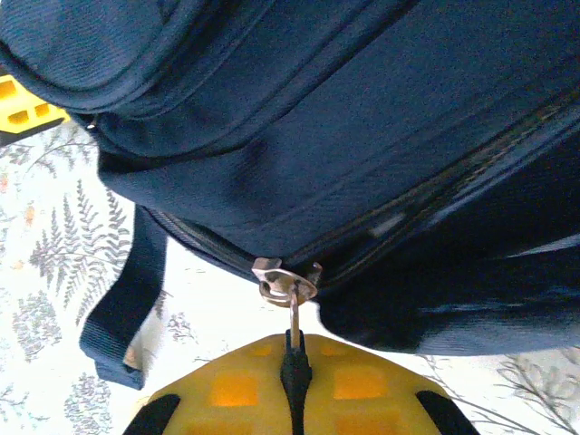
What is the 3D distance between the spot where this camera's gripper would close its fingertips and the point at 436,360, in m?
0.06

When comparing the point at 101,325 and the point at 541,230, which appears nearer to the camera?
the point at 541,230

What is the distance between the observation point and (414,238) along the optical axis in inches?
4.26

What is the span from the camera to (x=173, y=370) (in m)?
0.18

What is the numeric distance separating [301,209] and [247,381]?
0.166 feet

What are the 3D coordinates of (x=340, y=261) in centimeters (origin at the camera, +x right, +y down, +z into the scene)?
(1.5, 1.4, 11.5)

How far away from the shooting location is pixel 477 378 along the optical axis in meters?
0.11

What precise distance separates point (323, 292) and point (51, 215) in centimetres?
23.5

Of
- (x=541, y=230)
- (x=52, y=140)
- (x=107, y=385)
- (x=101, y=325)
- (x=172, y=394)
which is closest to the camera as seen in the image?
(x=172, y=394)

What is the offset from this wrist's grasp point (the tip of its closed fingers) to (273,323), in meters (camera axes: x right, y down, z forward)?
(-0.010, 0.011, 0.062)

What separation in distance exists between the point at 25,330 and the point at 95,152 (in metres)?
0.15

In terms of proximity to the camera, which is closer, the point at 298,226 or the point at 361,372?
the point at 361,372

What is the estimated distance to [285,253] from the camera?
115 millimetres

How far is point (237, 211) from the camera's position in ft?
0.35

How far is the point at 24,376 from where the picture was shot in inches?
10.51

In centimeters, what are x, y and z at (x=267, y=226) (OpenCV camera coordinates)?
(-0.8, 0.3, 10.9)

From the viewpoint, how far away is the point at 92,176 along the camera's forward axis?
0.765ft

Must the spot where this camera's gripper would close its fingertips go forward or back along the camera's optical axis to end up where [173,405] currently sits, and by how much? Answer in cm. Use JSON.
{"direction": "back", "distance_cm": 3.4}

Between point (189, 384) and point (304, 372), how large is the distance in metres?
0.02

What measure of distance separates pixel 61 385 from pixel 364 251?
0.25m

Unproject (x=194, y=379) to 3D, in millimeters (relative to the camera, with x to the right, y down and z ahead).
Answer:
(-19, 31, 68)

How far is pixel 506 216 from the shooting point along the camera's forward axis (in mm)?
99

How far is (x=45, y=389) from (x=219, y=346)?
174mm

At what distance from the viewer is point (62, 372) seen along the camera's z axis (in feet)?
0.79

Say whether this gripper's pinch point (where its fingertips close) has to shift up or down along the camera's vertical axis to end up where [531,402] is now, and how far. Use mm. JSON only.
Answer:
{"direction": "down", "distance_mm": 21}

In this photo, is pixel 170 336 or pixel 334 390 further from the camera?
pixel 170 336

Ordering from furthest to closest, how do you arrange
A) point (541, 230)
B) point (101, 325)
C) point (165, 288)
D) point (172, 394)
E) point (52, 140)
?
point (52, 140)
point (165, 288)
point (101, 325)
point (541, 230)
point (172, 394)
